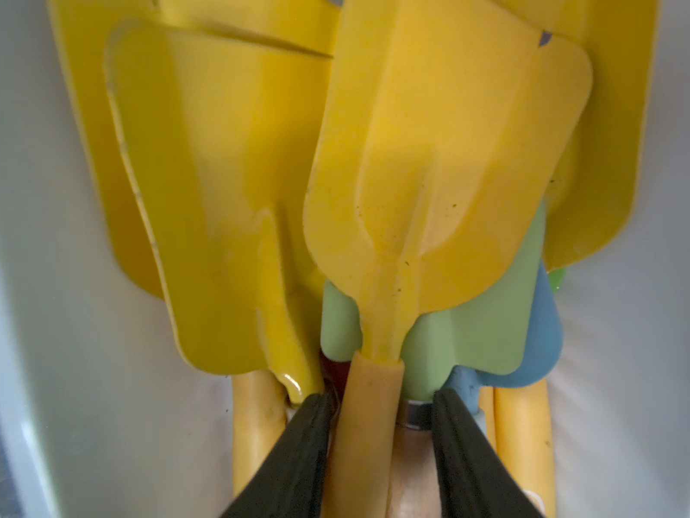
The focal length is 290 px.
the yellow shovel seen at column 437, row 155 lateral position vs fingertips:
1.5 centimetres to the right
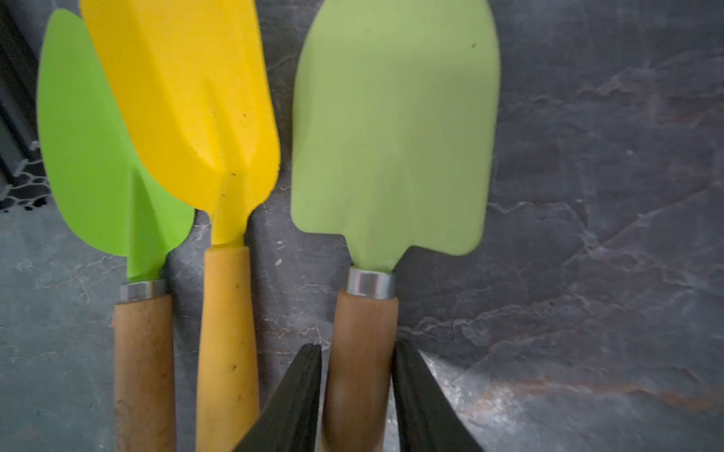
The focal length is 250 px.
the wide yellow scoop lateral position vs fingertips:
7.1 centimetres to the left
